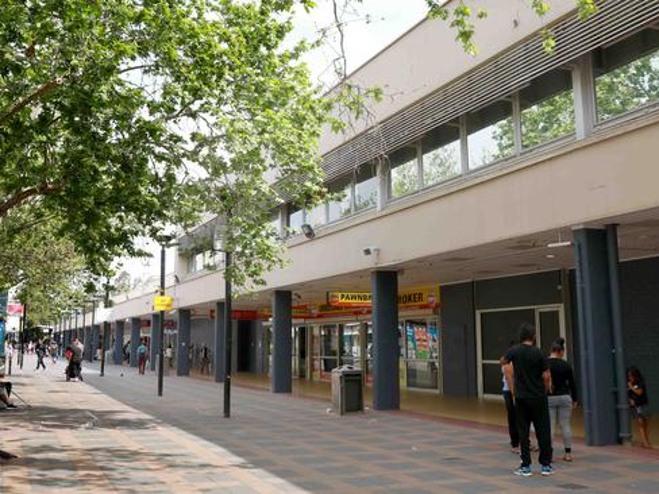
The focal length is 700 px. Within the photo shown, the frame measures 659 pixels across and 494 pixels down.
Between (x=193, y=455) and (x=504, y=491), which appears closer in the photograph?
(x=504, y=491)

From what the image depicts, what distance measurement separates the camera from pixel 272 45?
1022cm

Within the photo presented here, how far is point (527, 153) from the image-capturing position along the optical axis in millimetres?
12853

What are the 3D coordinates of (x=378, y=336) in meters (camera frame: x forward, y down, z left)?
(16.47, 2.10, -1.15)

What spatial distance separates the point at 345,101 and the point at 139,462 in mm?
5488

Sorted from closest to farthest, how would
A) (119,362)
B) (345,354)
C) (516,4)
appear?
(516,4) < (345,354) < (119,362)

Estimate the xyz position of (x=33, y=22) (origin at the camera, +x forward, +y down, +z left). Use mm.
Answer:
(8168, -2683, 3534)

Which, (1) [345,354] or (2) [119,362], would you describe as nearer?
(1) [345,354]

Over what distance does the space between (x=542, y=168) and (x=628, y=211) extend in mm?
1869

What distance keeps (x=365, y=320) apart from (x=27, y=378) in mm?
15241

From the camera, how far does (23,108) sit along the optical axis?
9.21m

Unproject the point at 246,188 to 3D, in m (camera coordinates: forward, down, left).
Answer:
(12.54, -1.06, 1.50)

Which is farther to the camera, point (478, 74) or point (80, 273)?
point (80, 273)

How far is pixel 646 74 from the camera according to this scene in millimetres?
10713

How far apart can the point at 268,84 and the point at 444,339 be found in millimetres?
11769

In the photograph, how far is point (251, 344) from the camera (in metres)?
36.4

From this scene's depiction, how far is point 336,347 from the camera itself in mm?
27281

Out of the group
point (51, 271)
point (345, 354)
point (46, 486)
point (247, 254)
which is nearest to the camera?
point (46, 486)

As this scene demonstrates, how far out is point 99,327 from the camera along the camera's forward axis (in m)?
67.9

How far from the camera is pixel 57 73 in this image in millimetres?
8552

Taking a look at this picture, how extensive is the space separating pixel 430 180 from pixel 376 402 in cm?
525

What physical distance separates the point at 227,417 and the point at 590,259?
798 cm

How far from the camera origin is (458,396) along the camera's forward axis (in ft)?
64.3
